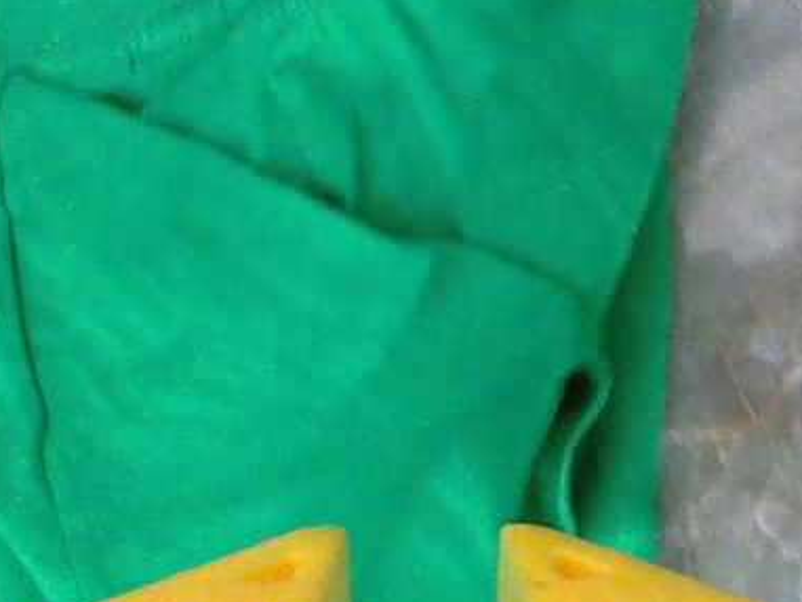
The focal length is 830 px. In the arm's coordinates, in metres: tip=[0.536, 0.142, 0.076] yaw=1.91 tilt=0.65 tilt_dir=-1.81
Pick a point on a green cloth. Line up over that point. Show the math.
Green cloth: at (205, 241)
Spot straight below the gripper: (579, 445)
Error right in the picture ≈ -0.078 m
Error up in the picture ≈ 0.030 m
Picture right, in the arm's axes = (cos(yaw), sin(yaw)) = (cos(1.91), sin(1.91)) = (-0.333, 0.943)
Picture up, in the arm's axes = (-sin(yaw), cos(yaw)) = (-0.943, -0.333)
Move = error right × picture right + error up × picture up = -0.078 × (-0.333, 0.943) + 0.030 × (-0.943, -0.333) = (-0.002, -0.084) m
Goal = tip + move = (0.536, 0.142) + (-0.002, -0.084) = (0.534, 0.058) m
Distance to move = √((-0.002)² + (-0.084)²) = 0.084 m
Lined up before the move (within 0.02 m)? 0.084 ≥ 0.02, so no
